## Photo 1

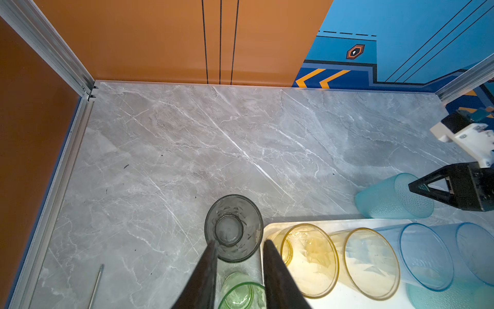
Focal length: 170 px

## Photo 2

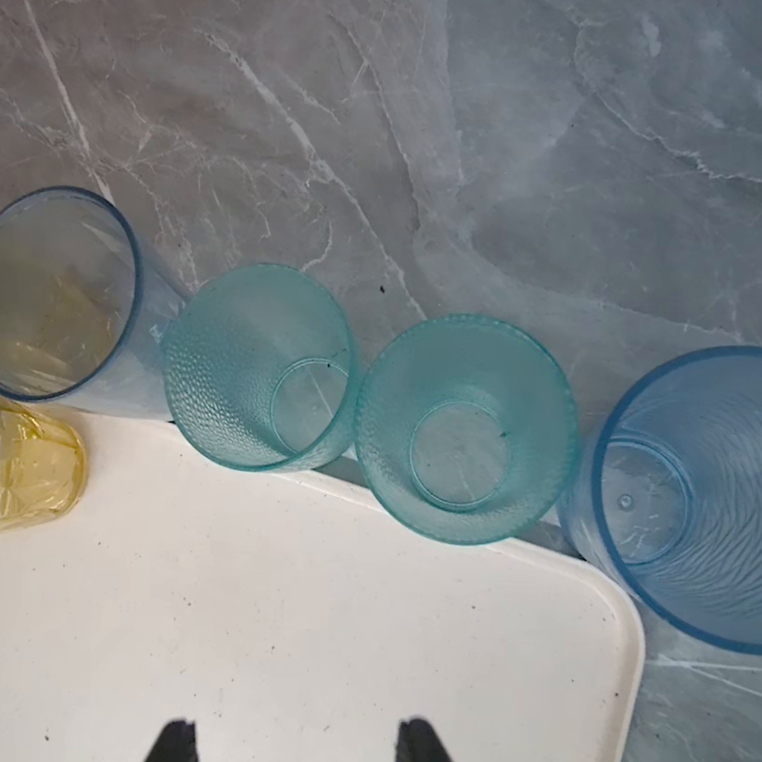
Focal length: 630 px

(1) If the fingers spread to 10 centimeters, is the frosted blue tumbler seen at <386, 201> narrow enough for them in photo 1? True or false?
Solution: true
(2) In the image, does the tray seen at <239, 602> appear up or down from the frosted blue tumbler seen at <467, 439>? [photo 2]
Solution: down
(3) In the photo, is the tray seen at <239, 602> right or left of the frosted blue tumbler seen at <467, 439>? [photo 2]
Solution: left
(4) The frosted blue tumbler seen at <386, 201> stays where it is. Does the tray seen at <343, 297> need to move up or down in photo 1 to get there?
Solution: up
